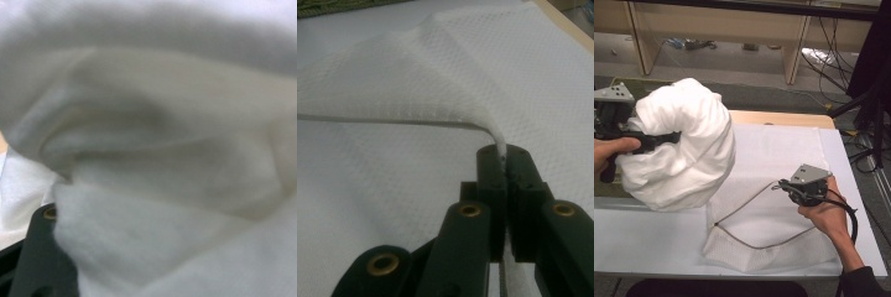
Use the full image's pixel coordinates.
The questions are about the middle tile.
Q1. What's the depth to the pillowcase at x=400, y=79? Reply in plain English.
A1. About 25.0 cm from the camera.

Q2. distance from camera to the spot at pixel x=408, y=125? Reply in plain English.
A2. I'd say 23.0 cm.

Q3. If I'm looking through this camera, how far away is the spot at pixel x=542, y=271? Reply in plain English.
A3. The camera is 7.0 cm from the spot at pixel x=542, y=271.

Q4. Camera-to-spot at pixel x=415, y=280 range? Reply in plain English.
A4. It's about 6.0 cm away.

Q5. Depth estimate for the spot at pixel x=428, y=47, please. Reply in plain English.
A5. Depth: 28.7 cm.

Q6. Estimate the true distance between the spot at pixel x=415, y=280 and the pillowcase at x=400, y=79. Reply in plain English.
A6. roughly 21.4 cm

Q7. What's the distance to the spot at pixel x=543, y=38 from the camera position? Reply in plain English.
A7. Roughly 33.7 cm from the viewpoint.

Q8. Compute the depth of the spot at pixel x=469, y=234 in camera coordinates. Reply in plain English.
A8. Somewhere near 6.2 cm.

